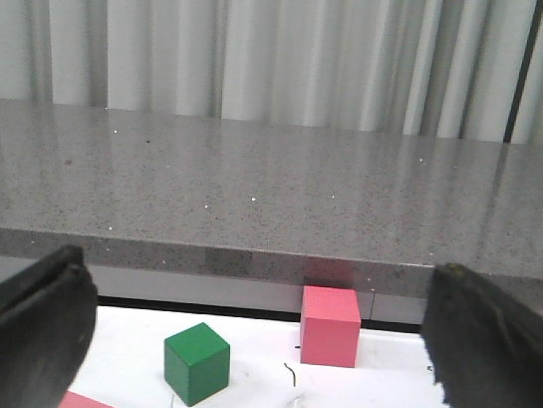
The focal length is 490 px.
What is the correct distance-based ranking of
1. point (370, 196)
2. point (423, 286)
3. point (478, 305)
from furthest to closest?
point (370, 196) → point (423, 286) → point (478, 305)

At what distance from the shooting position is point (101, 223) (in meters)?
0.612

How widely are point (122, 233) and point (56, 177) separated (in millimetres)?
226

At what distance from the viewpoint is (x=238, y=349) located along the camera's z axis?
0.562m

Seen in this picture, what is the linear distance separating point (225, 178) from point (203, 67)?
0.452m

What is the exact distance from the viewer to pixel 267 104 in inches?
46.28

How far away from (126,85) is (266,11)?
1.220 ft

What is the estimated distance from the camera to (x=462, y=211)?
0.731 metres

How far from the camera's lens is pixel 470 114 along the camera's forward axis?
3.827ft

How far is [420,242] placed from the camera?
2.058 feet

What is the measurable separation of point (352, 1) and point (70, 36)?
65.3 centimetres

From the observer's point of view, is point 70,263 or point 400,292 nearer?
point 70,263

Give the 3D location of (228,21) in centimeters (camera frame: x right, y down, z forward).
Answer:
(-9.7, -41.3, 108.9)

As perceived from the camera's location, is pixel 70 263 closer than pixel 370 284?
Yes

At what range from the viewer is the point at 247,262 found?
1.927 ft

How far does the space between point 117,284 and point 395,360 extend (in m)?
0.344

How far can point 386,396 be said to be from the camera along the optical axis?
514 millimetres

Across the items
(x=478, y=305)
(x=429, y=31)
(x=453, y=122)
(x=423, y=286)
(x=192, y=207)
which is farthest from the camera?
(x=453, y=122)

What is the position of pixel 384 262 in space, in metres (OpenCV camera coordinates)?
(0.131, 0.068, 0.574)

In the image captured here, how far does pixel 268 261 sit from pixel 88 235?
216mm

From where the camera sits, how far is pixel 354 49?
1.113m

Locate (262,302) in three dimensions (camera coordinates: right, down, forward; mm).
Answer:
(-11, 122, 614)

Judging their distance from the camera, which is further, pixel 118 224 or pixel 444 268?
pixel 118 224
